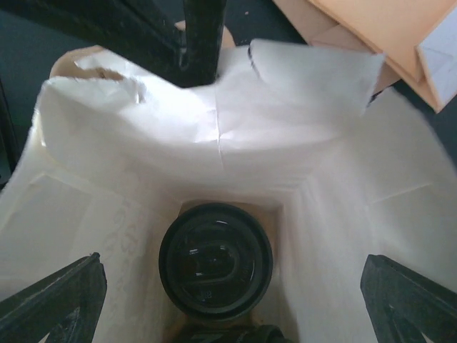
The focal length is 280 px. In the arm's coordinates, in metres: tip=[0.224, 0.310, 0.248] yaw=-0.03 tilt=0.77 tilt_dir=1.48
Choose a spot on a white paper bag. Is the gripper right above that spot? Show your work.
White paper bag: pixel (278, 135)
Spot straight below the gripper: (223, 266)
Gap right in the picture ~ 0.024 m
Gap up in the picture ~ 0.061 m
Picture right, in the arm's axes = (cos(yaw), sin(yaw)) = (cos(-0.03), sin(-0.03)) = (1.000, -0.030)
Picture up, in the arm's axes = (-sin(yaw), cos(yaw)) = (0.030, 1.000)
Move = gap right * picture right + gap up * picture up = 0.024 * (1.000, -0.030) + 0.061 * (0.030, 1.000) = (0.026, 0.060) m
Goal = tip + move = (0.224, 0.310) + (0.026, 0.060) = (0.250, 0.370) m
Length of the move = sqrt(0.026**2 + 0.060**2) = 0.065 m
Lined up (within 0.02 m)? 0.065 >= 0.02, so no
